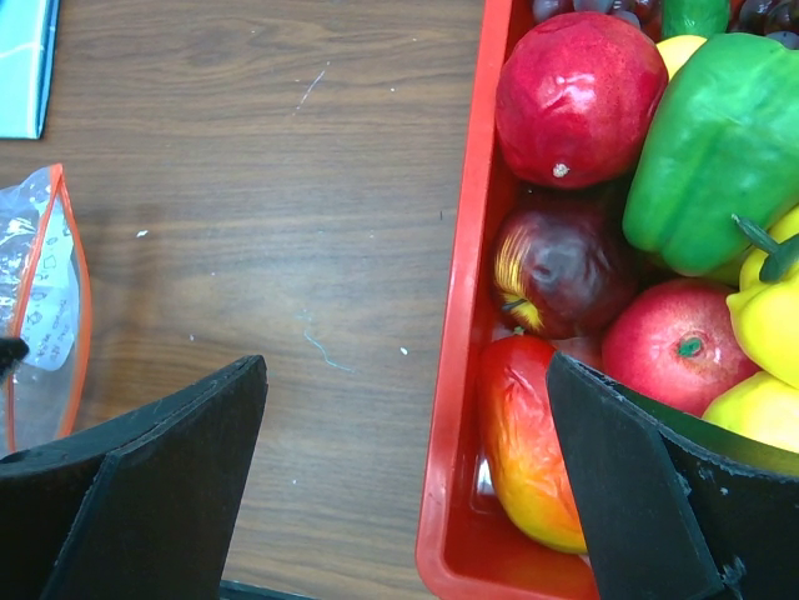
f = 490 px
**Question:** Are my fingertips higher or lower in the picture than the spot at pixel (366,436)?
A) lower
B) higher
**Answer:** B)

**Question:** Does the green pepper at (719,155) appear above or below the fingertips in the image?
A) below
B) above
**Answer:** B)

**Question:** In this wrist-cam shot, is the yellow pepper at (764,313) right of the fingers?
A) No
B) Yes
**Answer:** B)

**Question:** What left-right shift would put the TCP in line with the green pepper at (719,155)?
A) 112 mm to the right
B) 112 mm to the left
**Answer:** A)

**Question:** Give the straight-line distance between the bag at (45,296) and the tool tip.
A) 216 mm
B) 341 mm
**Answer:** B)

